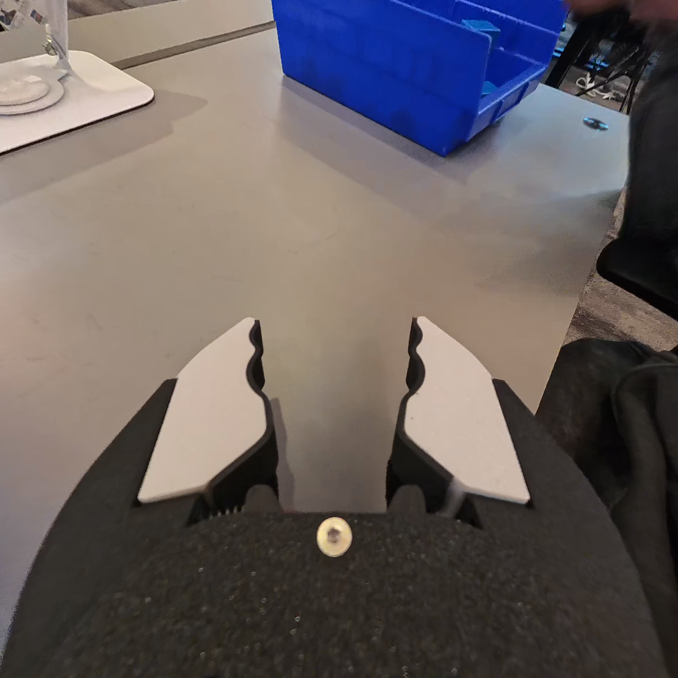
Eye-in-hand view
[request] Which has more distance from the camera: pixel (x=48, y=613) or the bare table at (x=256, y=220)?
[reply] the bare table at (x=256, y=220)
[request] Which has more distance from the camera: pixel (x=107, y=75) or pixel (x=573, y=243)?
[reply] pixel (x=107, y=75)
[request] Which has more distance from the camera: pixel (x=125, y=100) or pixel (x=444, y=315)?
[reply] pixel (x=125, y=100)
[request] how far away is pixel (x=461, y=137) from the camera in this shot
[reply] 30.2 cm
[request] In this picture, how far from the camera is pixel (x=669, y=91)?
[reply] 23.8 cm
